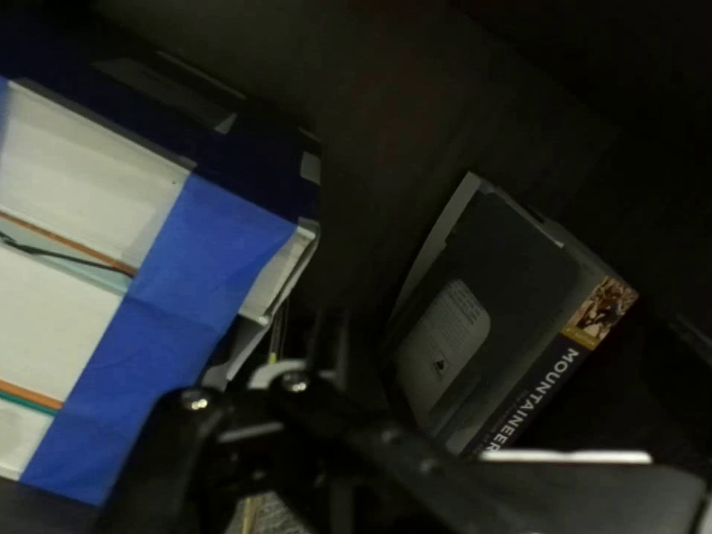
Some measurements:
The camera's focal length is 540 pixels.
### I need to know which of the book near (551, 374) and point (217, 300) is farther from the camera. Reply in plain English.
When the book near (551, 374) and point (217, 300) are compared by camera distance, the farther is the book near (551, 374).

